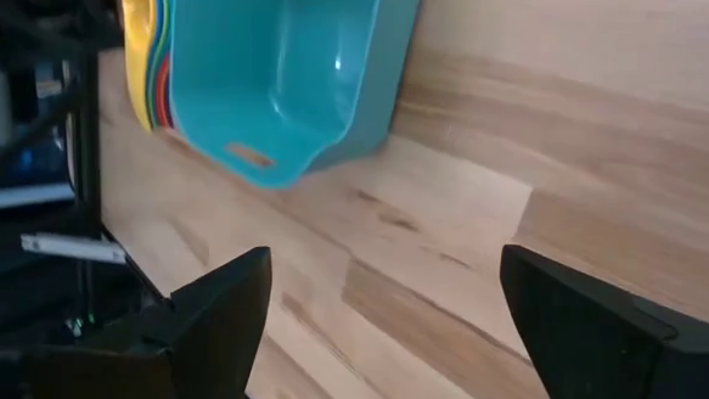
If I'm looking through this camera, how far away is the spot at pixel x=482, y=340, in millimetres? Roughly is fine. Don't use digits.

Two hundred twenty-eight millimetres.

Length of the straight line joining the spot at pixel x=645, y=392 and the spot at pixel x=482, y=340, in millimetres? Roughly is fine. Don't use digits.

One hundred seventy-seven millimetres.

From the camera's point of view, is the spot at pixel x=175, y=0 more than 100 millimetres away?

Yep.

